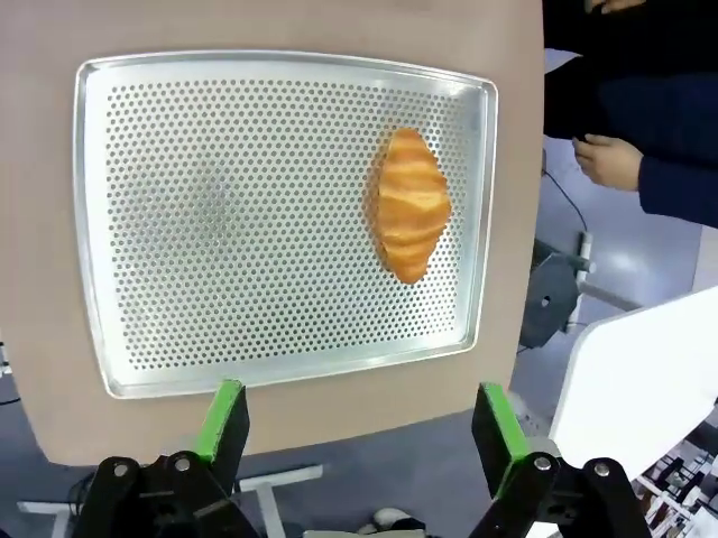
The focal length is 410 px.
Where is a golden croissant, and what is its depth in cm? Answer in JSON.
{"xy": [415, 204], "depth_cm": 34.5}
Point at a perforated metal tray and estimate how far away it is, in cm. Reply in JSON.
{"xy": [226, 165], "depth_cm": 32.5}
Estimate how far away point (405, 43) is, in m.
0.347
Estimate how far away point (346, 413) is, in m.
0.439
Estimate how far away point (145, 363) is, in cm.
34.3
